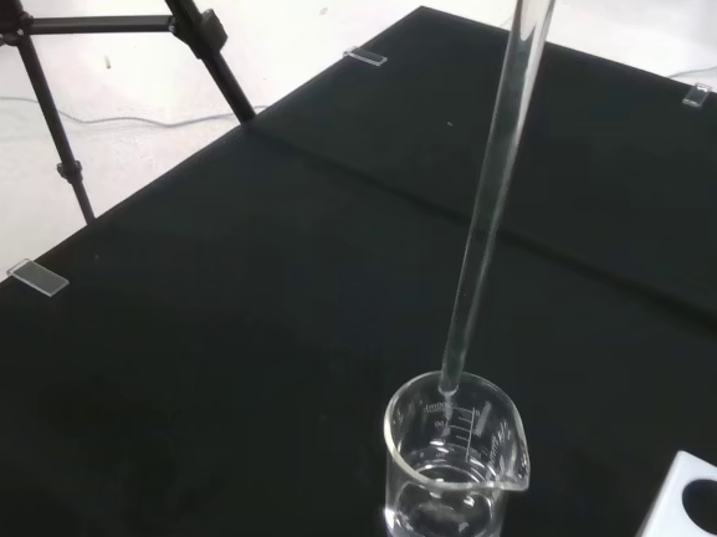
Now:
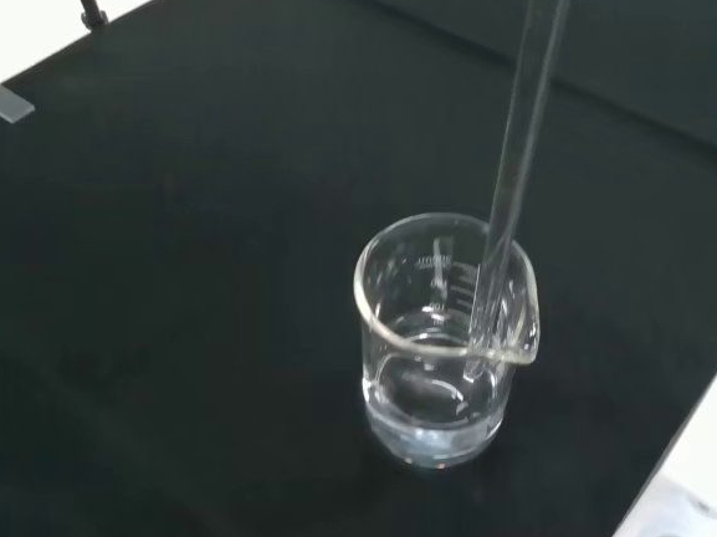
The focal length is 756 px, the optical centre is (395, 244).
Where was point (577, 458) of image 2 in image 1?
out of view
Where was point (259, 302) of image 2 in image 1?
[284, 446]
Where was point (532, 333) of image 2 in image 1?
[523, 464]
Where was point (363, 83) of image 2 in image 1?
[349, 244]
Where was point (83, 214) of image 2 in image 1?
[124, 376]
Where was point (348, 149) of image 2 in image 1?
[344, 304]
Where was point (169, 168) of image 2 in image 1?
[193, 330]
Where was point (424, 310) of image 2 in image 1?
[431, 444]
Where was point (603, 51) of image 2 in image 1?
[543, 207]
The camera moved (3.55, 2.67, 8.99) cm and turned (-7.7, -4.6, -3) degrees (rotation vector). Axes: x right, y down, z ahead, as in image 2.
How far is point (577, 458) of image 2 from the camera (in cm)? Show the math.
Same point in image 1: out of view, so can't triangulate
Depth by eye ≈ 33.7 cm
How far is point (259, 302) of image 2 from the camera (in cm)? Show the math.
Same point in image 1: (284, 446)
Lens distortion: small
Without the rotation = (284, 446) rotated by (7.7, 4.6, 3) degrees = (340, 335)
Parallax in x = 340 - 259 = 81 px
Pixels from centre = 340 - 395 = -55 px
Depth = (focal length × move right - pixels from centre × move ahead) / parallax = (756 × 3.55 - (-55) × 8.99) / 81 = (2683.8 - (-494.45)) / 81 = 3178.25 / 81 = 39.2 cm
